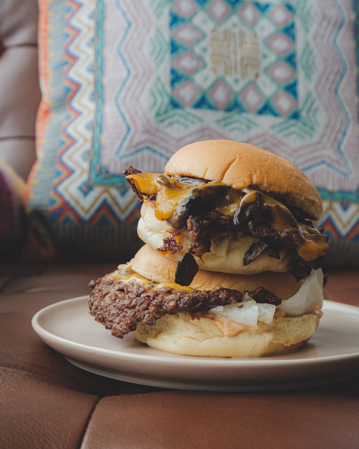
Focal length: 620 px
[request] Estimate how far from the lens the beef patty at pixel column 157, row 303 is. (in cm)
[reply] 34.1
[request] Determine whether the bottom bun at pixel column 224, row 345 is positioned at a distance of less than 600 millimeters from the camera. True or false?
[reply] True.
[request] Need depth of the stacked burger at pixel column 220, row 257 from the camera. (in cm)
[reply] 34.7
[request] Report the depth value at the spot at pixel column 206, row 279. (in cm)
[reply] 35.8
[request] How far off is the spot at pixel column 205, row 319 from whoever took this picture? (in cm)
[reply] 34.9
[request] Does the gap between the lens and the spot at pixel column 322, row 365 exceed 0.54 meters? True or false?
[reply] False.
